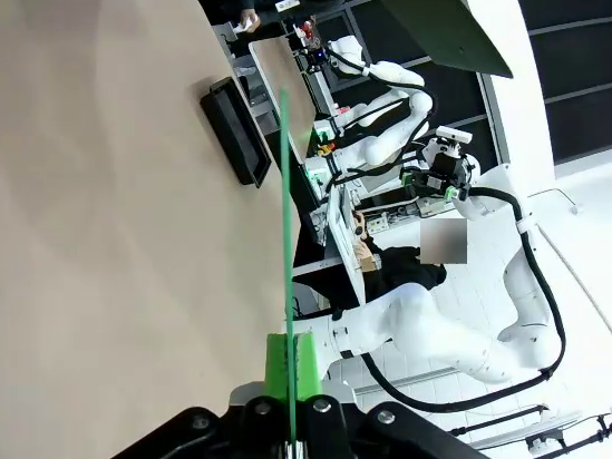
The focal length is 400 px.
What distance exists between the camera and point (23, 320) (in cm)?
22.1

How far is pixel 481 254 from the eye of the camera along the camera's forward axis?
14.195 ft

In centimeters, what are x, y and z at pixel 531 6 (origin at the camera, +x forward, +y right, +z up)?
(359.9, 255.6, 255.9)

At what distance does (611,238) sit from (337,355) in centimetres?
367.6

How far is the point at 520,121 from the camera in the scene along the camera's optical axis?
13.817 feet

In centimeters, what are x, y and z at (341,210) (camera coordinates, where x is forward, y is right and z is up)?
(243.7, 21.6, 11.9)

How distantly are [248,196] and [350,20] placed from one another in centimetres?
430.6

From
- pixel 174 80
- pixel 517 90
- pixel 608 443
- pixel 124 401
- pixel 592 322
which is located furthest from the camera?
pixel 517 90

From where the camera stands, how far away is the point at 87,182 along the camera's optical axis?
325mm

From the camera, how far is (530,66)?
390.5 cm

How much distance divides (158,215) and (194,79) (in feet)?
0.990

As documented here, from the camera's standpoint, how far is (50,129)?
29.3 centimetres

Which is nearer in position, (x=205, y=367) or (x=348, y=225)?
(x=205, y=367)

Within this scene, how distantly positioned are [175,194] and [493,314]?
12.336ft

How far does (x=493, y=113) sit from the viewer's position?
4320 mm

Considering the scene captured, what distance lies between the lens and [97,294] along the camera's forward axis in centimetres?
29.9

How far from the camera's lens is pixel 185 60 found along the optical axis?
60.2cm

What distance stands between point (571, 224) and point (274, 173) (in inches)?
155.83

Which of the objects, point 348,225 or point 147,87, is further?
point 348,225

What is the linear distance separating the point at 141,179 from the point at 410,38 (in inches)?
180.66

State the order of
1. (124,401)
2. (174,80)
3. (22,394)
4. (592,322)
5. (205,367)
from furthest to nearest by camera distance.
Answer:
1. (592,322)
2. (174,80)
3. (205,367)
4. (124,401)
5. (22,394)

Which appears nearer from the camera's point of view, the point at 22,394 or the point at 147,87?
the point at 22,394

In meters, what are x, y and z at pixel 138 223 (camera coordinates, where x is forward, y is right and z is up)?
(0.384, -0.168, 0.007)
